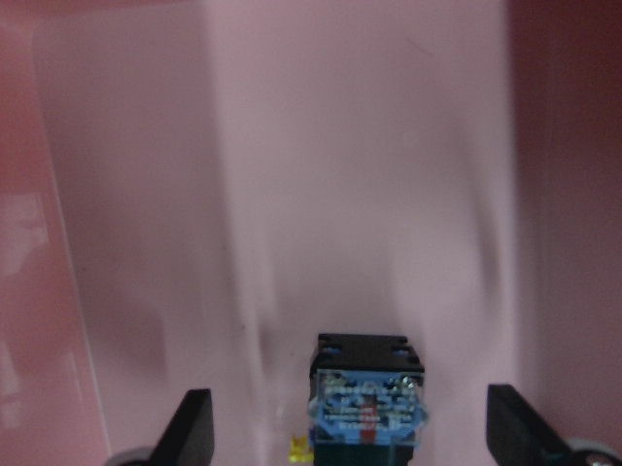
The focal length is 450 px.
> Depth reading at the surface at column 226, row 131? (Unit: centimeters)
I'd say 15.1 centimetres.
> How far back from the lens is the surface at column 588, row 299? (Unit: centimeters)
Around 16.1 centimetres.
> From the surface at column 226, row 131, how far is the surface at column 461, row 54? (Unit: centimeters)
Around 8.1 centimetres, point to point.
